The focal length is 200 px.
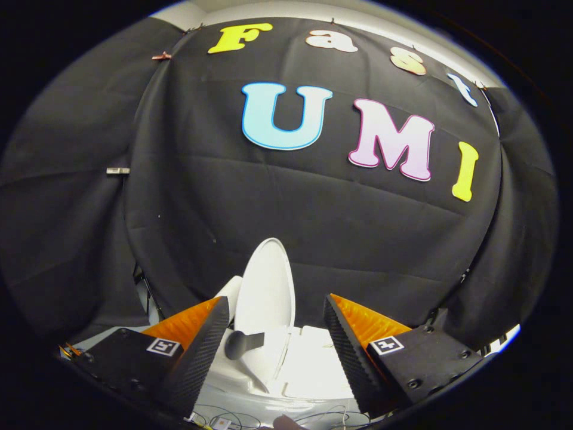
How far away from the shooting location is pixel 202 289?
85.3 centimetres

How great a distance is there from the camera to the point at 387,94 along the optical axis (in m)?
0.565

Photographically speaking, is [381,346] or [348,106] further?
[348,106]

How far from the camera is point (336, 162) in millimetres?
662

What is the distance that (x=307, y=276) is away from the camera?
2.563ft

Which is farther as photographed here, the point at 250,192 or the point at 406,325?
the point at 406,325

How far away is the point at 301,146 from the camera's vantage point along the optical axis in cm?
65.6

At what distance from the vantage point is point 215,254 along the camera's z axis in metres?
0.788

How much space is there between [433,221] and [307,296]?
68.7 centimetres

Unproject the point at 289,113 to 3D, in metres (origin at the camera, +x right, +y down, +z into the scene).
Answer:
(0.013, -0.425, 0.627)

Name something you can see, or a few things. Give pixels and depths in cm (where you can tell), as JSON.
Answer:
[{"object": "small white toilet", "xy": [304, 367]}, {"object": "small grey clip", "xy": [117, 171], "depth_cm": 58.9}, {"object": "grey flush handle", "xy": [243, 344]}]

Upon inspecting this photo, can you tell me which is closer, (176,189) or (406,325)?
(176,189)

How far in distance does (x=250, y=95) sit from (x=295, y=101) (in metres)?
0.176

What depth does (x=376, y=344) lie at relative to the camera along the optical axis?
65 millimetres

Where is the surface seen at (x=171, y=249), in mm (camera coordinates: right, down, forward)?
(-548, 184, 807)

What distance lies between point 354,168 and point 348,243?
0.329 m

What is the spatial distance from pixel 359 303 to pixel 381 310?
16.2cm

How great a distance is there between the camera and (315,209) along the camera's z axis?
0.710 metres
